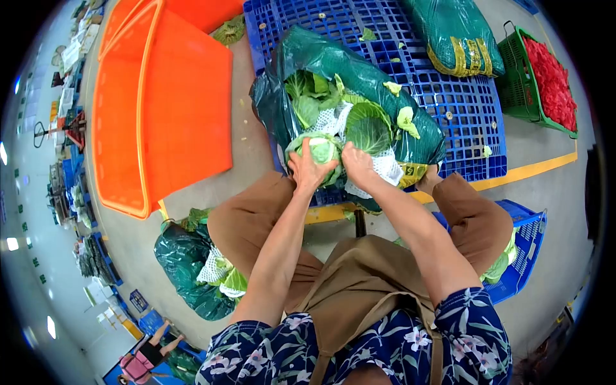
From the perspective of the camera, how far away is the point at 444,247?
0.23 m

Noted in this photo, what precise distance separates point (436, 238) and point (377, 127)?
425 millimetres

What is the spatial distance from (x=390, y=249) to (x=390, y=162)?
23.1 centimetres

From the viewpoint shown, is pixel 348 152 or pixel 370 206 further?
pixel 370 206

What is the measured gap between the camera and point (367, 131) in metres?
0.58

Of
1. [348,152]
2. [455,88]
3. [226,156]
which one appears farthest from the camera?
[226,156]

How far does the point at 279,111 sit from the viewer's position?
1.982 ft

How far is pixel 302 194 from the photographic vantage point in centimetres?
43.0

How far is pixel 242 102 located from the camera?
91.4 cm

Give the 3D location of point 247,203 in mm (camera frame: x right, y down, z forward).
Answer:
(-118, 20, 437)

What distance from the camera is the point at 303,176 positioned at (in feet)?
1.51

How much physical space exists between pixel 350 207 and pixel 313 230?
8.89 inches

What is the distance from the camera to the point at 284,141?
643 millimetres

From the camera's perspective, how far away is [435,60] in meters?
0.46

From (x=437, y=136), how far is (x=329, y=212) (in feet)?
2.01

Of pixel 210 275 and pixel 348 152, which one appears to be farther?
pixel 210 275

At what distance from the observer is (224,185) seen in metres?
1.07

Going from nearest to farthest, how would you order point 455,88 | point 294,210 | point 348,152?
1. point 294,210
2. point 348,152
3. point 455,88

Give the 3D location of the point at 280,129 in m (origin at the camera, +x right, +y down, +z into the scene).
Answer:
(-0.066, -0.215, 0.631)

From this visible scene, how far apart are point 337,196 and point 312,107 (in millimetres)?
362

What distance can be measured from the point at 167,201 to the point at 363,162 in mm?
1345

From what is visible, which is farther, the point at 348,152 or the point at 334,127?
the point at 334,127

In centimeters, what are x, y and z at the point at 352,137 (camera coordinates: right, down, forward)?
(16.5, -17.9, 58.7)
